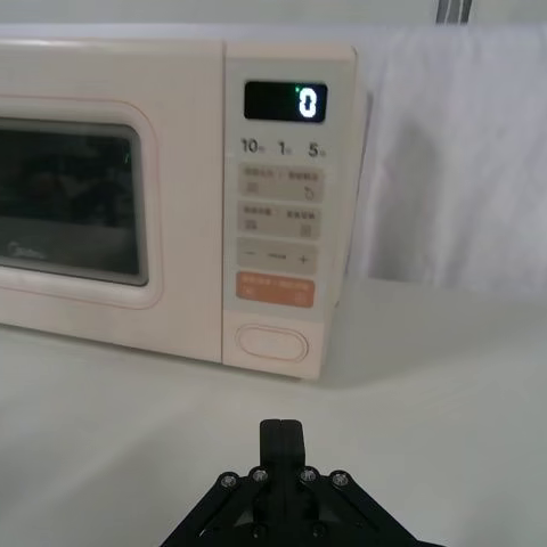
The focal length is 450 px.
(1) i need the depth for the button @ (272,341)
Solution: 0.343 meters
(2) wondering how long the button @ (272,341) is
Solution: 0.057 meters
